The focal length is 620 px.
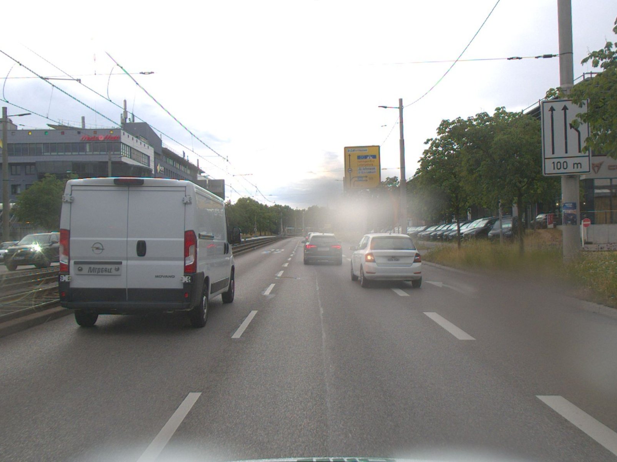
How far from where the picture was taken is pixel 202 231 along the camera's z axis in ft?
30.3

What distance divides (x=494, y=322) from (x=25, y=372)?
7281mm

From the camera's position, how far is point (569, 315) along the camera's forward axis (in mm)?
11286

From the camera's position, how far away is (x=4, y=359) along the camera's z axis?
7408mm

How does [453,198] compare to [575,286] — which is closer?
[575,286]

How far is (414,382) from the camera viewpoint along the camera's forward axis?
6.38m

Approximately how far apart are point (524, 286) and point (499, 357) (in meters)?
9.30

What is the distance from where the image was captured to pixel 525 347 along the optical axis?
8.21 metres

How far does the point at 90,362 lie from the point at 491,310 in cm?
767

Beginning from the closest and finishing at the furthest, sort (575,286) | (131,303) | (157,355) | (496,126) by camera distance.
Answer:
(157,355), (131,303), (575,286), (496,126)

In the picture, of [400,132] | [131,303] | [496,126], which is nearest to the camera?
[131,303]

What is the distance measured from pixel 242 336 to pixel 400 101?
1650 inches

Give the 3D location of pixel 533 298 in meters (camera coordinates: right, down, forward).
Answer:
(5.10, 1.47, 14.06)

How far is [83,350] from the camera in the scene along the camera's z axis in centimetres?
801

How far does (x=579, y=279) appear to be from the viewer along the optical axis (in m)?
14.3

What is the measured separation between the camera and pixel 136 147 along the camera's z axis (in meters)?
8.36

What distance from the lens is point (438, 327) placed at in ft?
32.8

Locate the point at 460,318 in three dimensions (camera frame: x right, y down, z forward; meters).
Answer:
(2.66, 1.46, 10.89)

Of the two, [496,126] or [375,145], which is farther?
[375,145]

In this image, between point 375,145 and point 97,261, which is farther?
point 375,145

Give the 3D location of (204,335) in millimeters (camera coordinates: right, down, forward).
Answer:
(-1518, 1455, 9097)

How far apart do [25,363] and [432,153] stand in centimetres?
2497

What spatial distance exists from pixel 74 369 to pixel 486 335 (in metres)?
5.66
